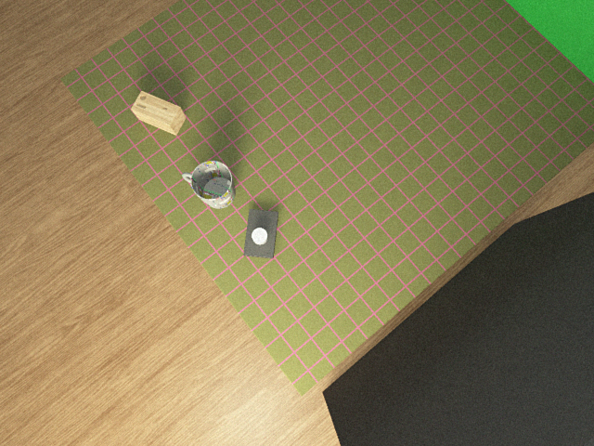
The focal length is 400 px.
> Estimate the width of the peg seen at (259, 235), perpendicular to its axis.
0.035 m
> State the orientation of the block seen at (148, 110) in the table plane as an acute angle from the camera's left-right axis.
24 degrees
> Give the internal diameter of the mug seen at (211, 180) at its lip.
0.088 m
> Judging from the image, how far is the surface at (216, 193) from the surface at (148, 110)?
0.260 m
